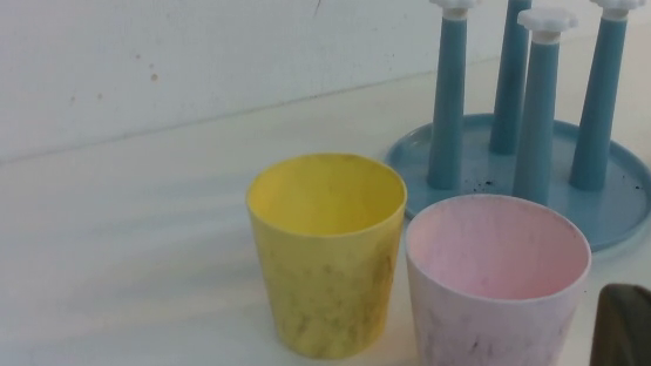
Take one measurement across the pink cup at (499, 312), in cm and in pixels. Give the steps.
Physical size ≈ 6.6 cm
Opposite edges: (413, 312), (574, 312)
Size in the image = 574 - 413 = 161 px
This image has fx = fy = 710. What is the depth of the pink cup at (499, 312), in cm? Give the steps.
Depth = focal length * physical size / size in the image = 710 * 6.6 / 161 = 29.1 cm
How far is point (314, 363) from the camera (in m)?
0.360
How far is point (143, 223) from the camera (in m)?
0.466
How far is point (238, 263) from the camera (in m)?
0.432
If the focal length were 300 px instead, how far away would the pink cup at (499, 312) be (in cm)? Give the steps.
Depth = focal length * physical size / size in the image = 300 * 6.6 / 161 = 12.3 cm
